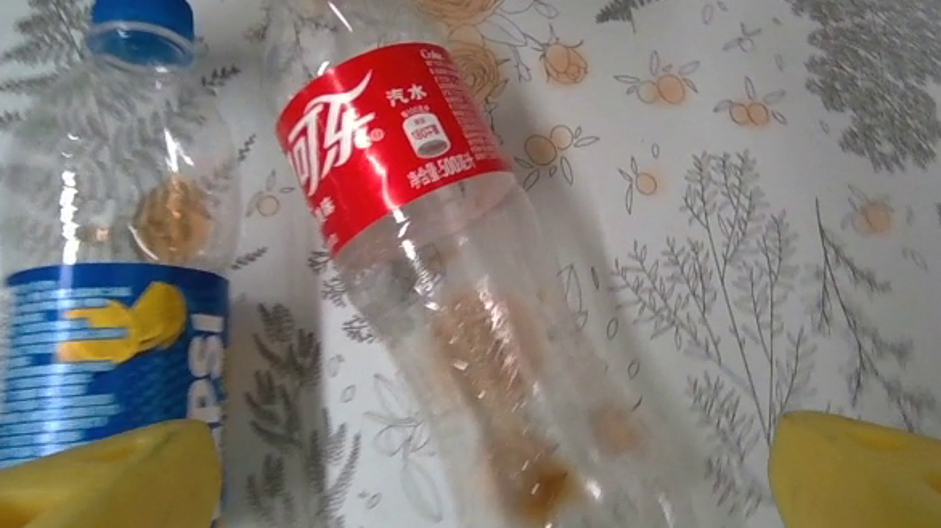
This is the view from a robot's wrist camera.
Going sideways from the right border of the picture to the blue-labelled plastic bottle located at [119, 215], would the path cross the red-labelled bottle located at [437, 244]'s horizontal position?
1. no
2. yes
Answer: 2
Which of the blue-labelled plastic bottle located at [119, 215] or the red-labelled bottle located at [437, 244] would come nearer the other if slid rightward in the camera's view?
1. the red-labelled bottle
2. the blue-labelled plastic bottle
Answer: 2
